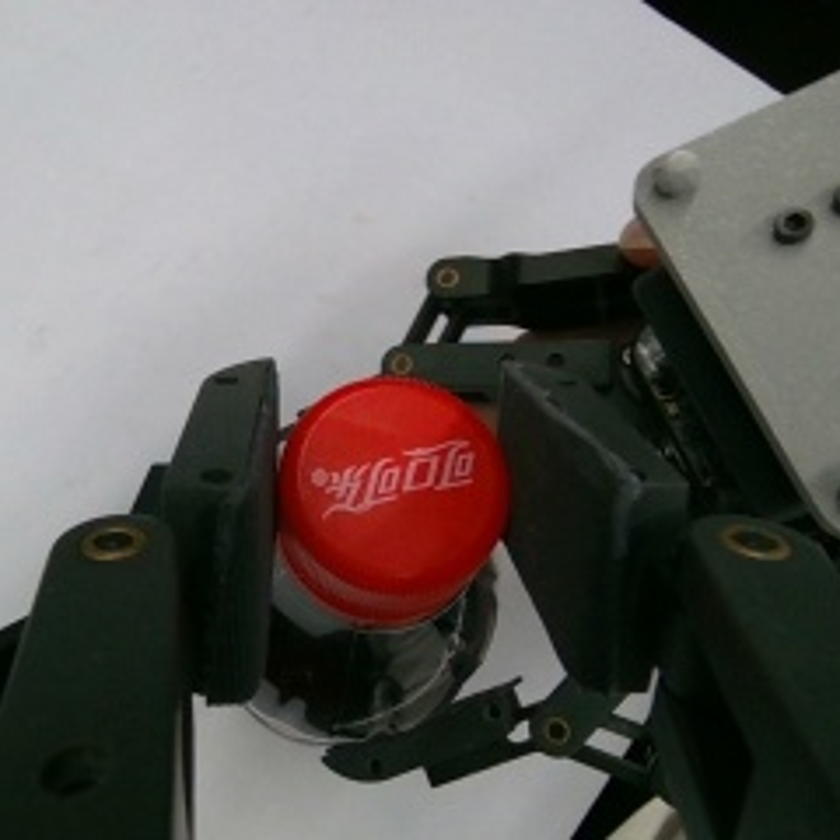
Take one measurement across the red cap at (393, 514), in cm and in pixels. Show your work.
Actual size ≈ 3.4 cm
Endpoints: (393, 379), (393, 628)
Apparent size = 628 - 379 = 249 px
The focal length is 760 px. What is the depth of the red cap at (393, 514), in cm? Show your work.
Distance = focal length × actual size / apparent size = 760 × 3.4 / 249 = 10.4 cm
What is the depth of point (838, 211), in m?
0.099
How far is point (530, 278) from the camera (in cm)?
16.7
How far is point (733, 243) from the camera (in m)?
0.104
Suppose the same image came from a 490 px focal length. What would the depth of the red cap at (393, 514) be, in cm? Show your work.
Distance = focal length × actual size / apparent size = 490 × 3.4 / 249 = 6.7 cm
